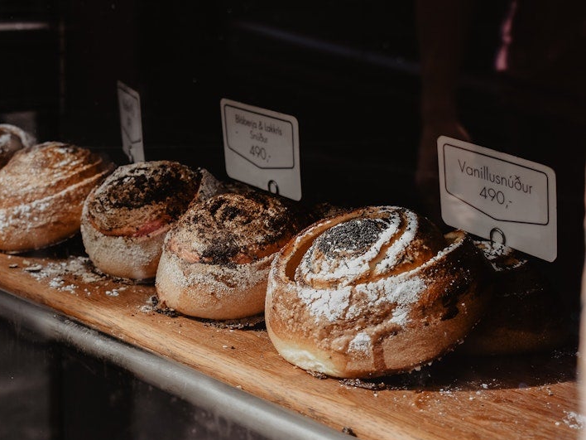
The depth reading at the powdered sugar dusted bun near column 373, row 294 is 0.645 m.
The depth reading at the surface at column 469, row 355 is 0.681 m.
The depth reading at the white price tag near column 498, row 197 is 0.675 m.
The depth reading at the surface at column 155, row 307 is 0.777 m.
